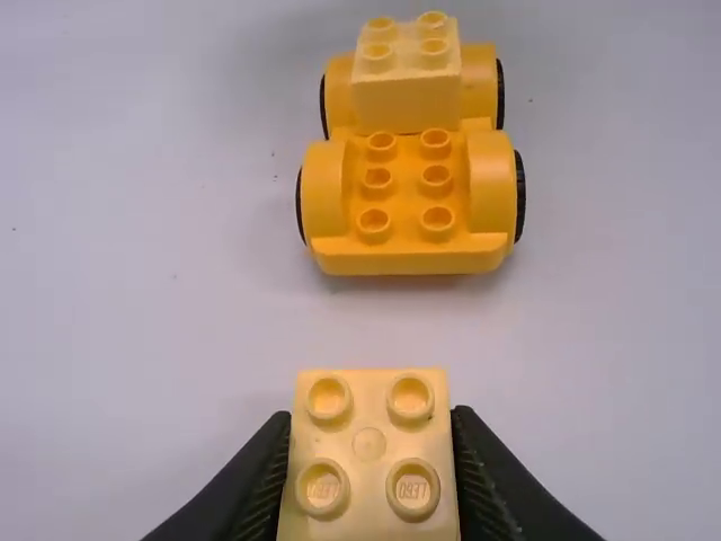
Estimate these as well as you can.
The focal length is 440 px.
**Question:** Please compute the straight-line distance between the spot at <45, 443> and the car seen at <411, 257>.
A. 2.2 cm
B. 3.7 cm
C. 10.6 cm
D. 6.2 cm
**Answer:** C

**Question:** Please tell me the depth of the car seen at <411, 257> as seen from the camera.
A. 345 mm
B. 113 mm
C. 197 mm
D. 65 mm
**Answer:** B

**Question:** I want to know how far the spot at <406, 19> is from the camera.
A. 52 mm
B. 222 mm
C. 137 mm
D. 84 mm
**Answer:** B

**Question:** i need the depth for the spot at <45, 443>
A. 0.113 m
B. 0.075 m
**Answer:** A

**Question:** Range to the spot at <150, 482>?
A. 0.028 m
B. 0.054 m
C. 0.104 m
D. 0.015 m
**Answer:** C

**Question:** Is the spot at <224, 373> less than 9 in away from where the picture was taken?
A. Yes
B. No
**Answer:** A

